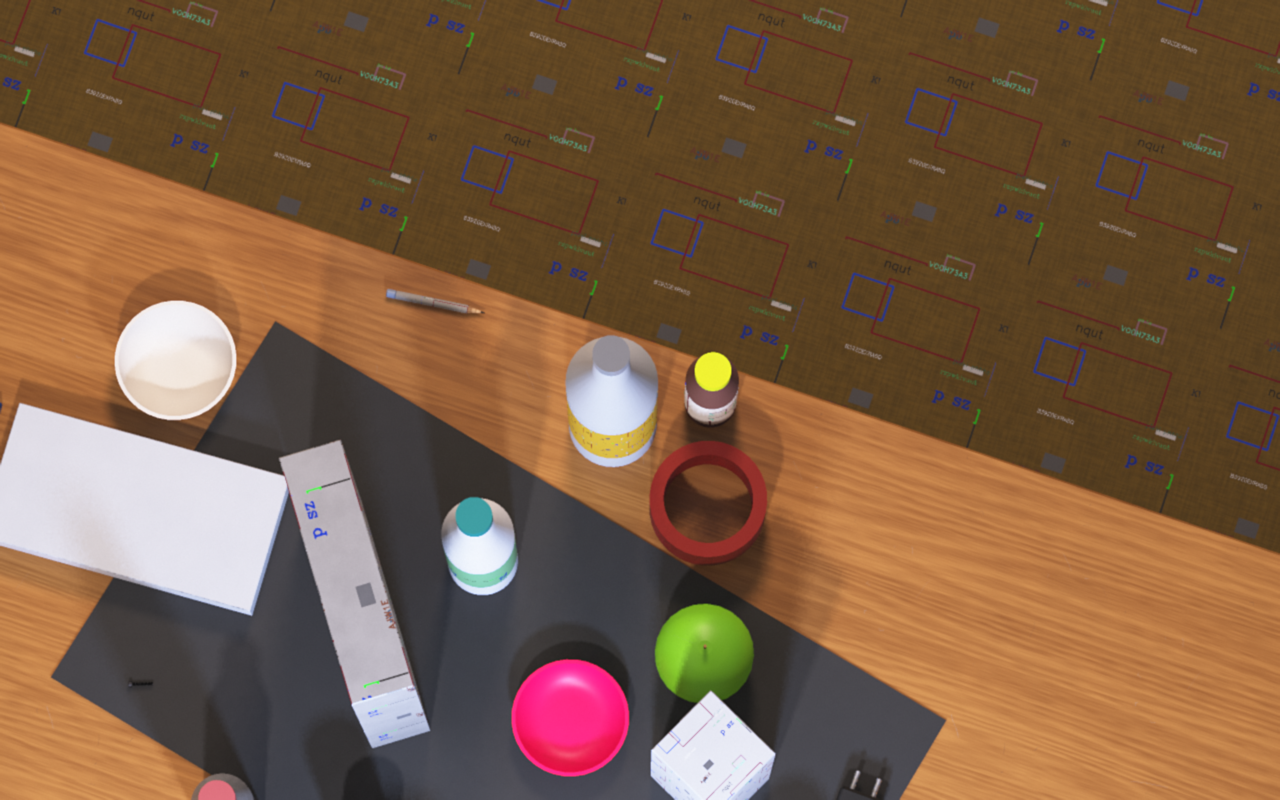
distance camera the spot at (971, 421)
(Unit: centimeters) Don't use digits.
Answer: Four hundred ninety-one centimetres
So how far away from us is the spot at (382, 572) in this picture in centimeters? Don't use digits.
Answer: Three hundred ninety-five centimetres
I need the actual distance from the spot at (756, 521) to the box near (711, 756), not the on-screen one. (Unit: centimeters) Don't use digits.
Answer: Twenty-six centimetres
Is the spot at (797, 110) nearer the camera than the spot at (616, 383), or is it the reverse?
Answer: The spot at (616, 383)
